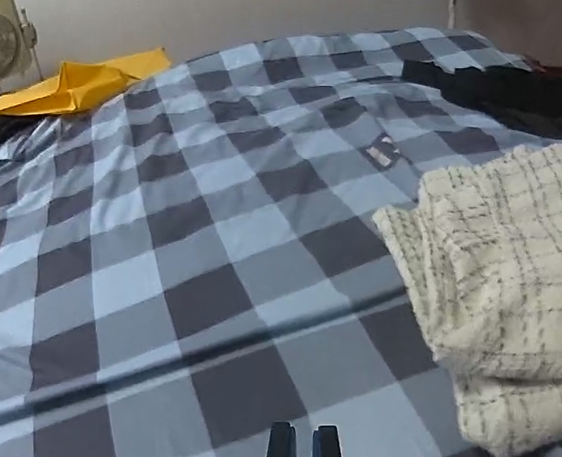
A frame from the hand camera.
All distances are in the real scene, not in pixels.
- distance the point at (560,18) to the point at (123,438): 3.072 meters
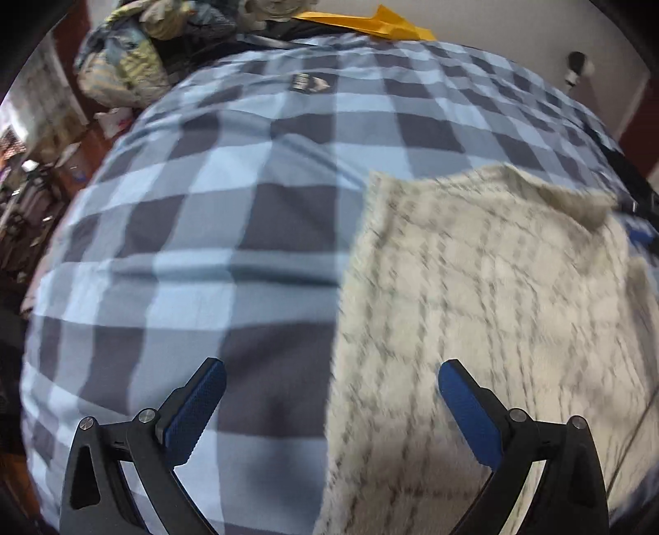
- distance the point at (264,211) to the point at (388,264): 0.114 meters
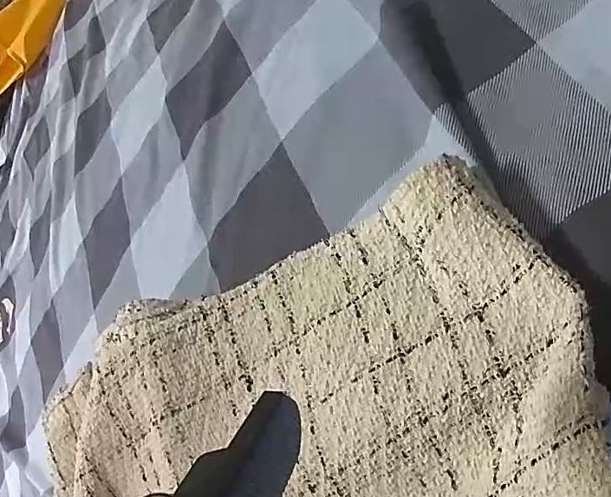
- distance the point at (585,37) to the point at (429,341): 0.131 meters
